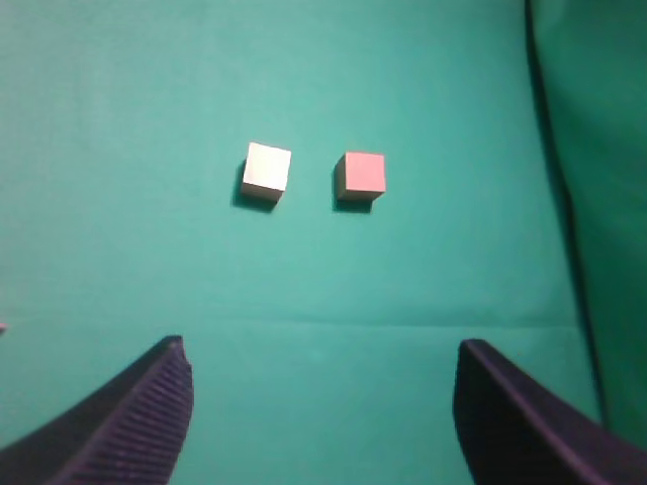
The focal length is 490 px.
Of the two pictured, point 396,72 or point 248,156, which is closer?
point 248,156

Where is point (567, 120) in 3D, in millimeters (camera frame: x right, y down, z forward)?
(210, -90, 434)

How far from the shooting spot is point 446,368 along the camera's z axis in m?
0.379

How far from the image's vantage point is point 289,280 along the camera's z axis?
1.203ft

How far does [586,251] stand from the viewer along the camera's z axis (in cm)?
42.1

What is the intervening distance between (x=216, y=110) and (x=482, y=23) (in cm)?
26.1

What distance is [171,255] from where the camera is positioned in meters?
0.351

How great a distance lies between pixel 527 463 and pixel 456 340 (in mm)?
314

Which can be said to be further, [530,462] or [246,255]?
[246,255]

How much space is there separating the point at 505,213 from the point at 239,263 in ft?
0.744

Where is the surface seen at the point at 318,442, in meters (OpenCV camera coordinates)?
(-0.005, 0.152, 0.349)

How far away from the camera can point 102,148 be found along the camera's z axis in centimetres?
35.5

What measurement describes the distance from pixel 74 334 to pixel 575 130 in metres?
0.418

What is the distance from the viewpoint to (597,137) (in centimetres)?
40.2

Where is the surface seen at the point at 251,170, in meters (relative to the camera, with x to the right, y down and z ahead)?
(-0.053, -0.038, 0.349)

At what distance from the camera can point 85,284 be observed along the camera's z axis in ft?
1.099

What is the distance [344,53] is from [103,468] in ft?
1.280

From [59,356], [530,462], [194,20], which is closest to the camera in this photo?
[530,462]

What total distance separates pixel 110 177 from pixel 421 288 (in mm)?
244

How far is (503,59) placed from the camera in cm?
45.8

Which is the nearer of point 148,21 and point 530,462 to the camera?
point 530,462

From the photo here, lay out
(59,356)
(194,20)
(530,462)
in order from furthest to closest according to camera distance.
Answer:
1. (194,20)
2. (59,356)
3. (530,462)

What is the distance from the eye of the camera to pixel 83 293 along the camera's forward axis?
33.4 cm
